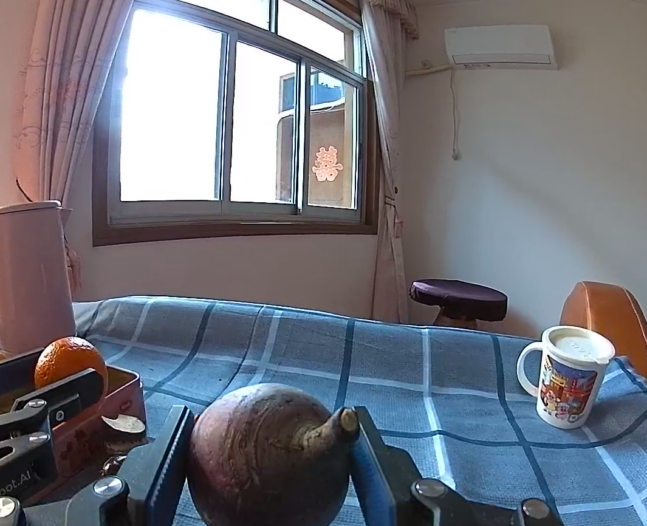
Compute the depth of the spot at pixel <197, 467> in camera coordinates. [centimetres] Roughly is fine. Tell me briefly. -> About 8cm from the camera.
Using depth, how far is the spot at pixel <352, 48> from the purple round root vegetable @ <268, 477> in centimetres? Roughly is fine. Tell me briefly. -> Somewhere around 283cm.
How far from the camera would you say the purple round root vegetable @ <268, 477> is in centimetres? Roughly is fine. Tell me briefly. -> Roughly 8cm from the viewpoint.
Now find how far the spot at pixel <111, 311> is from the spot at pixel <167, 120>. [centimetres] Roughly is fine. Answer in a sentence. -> The distance is about 113cm.
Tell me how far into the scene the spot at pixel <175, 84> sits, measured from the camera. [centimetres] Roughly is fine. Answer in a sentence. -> It's roughly 138cm from the lens.
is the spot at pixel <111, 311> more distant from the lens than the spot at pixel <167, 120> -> nope
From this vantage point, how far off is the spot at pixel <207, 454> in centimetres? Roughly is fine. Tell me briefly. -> Around 8cm.
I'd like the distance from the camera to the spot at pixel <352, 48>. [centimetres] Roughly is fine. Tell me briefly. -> Around 238cm.
